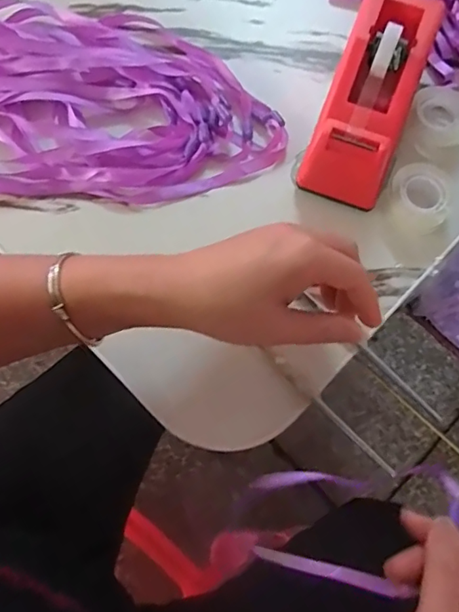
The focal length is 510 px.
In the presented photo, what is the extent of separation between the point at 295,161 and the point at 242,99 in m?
0.067

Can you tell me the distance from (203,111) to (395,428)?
2.817 ft

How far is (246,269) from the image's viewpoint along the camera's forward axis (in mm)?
265

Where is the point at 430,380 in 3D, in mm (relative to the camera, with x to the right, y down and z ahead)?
(432, 159, 1098)

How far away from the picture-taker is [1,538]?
433 millimetres

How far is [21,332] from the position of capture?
0.903 feet

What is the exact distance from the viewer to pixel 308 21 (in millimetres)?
443

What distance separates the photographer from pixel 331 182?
0.355m

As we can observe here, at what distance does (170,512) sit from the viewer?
1002 millimetres

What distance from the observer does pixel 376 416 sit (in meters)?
1.063

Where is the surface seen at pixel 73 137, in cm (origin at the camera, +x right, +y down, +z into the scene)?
(-11.7, -12.7, 38.6)

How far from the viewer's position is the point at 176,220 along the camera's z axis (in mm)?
383

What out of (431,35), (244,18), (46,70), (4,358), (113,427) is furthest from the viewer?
(113,427)

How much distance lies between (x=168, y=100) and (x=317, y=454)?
86.5 cm

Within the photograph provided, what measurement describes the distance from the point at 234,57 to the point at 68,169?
0.174 m

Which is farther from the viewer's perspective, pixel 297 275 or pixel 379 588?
pixel 379 588

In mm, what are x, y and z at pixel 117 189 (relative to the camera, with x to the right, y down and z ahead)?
(-83, -86, 379)

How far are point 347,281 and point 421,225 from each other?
12.6 cm

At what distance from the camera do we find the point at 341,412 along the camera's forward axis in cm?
105.0

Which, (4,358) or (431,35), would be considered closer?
(4,358)

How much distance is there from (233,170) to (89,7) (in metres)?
0.208

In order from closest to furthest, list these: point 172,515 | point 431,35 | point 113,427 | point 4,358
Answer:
1. point 4,358
2. point 431,35
3. point 113,427
4. point 172,515

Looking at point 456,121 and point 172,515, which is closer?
point 456,121
